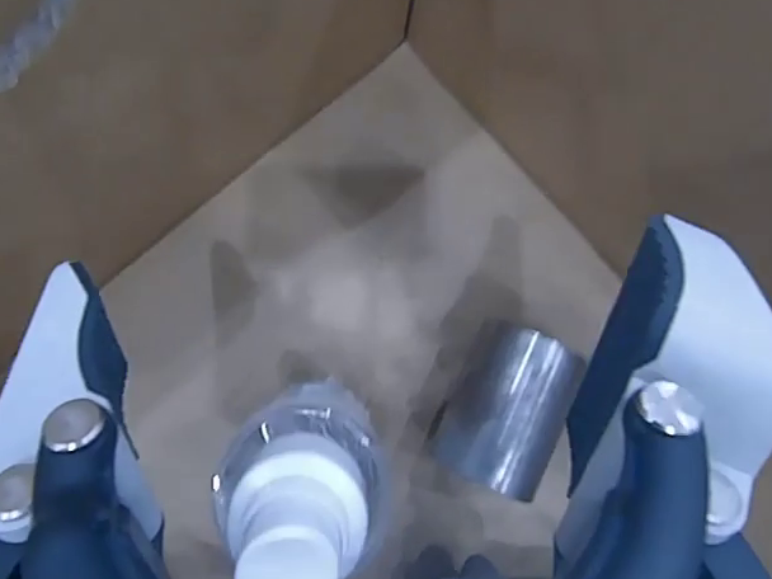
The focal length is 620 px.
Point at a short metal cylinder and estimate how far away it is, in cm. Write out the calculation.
Position in the image: (508, 409)
Edges: (473, 482), (537, 329)
Size in pixels = √((537 − 473)² + (482 − 329)²) = 166 px
Actual size ≈ 5.1 cm
Distance from the camera = focal length × actual size ÷ size in pixels = 620 × 5.1 ÷ 166 = 19.0 cm
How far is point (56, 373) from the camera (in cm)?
9.1
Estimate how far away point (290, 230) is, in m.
0.232
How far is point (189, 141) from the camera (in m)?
0.184
